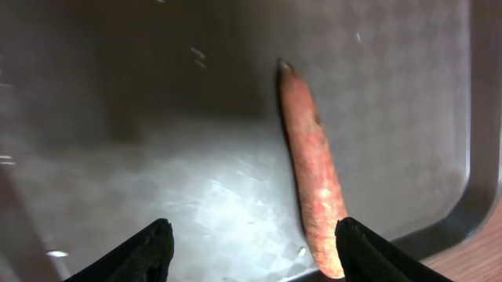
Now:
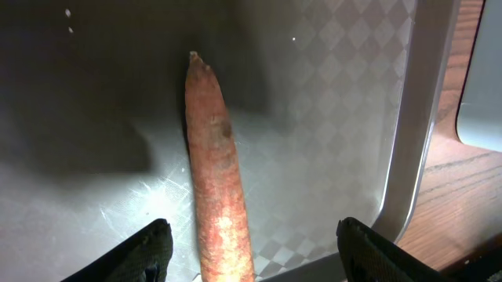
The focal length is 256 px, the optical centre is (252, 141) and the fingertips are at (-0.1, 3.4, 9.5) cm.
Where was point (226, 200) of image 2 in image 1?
[324, 174]
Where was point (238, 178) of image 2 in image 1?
[330, 156]
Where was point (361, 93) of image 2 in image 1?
[426, 72]
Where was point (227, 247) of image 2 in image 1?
[330, 214]
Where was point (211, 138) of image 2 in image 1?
[307, 125]
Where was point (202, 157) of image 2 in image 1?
[302, 141]
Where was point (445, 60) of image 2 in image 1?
out of view
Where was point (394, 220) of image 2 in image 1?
[485, 191]
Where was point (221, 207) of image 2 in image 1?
[321, 180]
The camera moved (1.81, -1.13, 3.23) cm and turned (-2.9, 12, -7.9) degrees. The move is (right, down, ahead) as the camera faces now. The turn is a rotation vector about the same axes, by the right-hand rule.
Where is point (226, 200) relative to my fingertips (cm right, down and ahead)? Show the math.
Match in image 1: (324, 174)
Lens distortion: small
Without the rotation = (324, 174) rotated by (2.9, -12, 7.9) degrees = (264, 166)
Shift in x = 264 − 226 = 38 px
Pixels from centre = 264 − 252 = 12 px
Depth = (focal length × move right − pixels from centre × move ahead) / shift = (256 × 1.81 − 12 × 3.23) / 38 = (463.36 − 38.76) / 38 = 424.6 / 38 = 11.2 cm
Right of the camera = (x − centre x) × depth / focal length = (226 − 252) × 11.2 / 256 = -1.1 cm
Down from the camera = (y − centre y) × depth / focal length = (200 − 141) × 11.2 / 256 = 2.6 cm
From the fingertips = (right, down, depth) − fingertips = (-1.1, 2.6, 11.2) − (-0.1, 3.4, 9.5) = (-1.0, -0.8, 1.7) cm
Would the fingertips close on that exact spot? no
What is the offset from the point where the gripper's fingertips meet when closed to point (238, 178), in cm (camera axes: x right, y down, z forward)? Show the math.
Match in image 1: (330, 156)
Lens distortion: small
Without the rotation = (330, 156) rotated by (2.9, -12, 7.9) degrees = (272, 149)
Shift in x = 272 − 238 = 34 px
Pixels from centre = 272 − 252 = 20 px
Depth = (focal length × move right − pixels from centre × move ahead) / shift = (256 × 1.81 − 20 × 3.23) / 34 = (463.36 − 64.6) / 34 = 398.76 / 34 = 11.7 cm
Right of the camera = (x − centre x) × depth / focal length = (238 − 252) × 11.7 / 256 = -0.6 cm
Down from the camera = (y − centre y) × depth / focal length = (178 − 141) × 11.7 / 256 = 1.7 cm
From the fingertips = (right, down, depth) − fingertips = (-0.6, 1.7, 11.7) − (-0.1, 3.4, 9.5) = (-0.5, -1.7, 2.2) cm
Would the fingertips close on that exact spot? no
